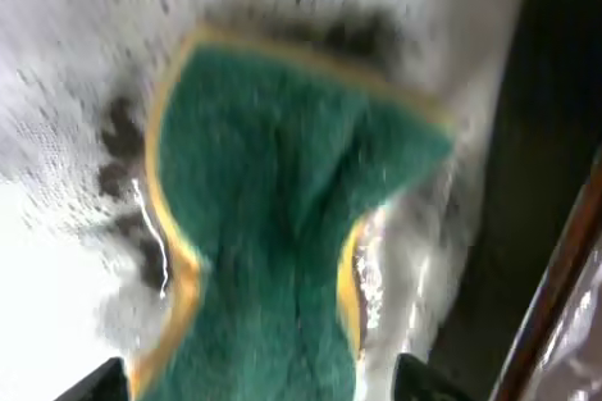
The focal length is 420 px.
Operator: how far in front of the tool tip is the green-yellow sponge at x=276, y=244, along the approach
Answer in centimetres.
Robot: 2.4 cm
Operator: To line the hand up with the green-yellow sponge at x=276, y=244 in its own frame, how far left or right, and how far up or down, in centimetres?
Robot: 0.4 cm to the right and 2.2 cm up
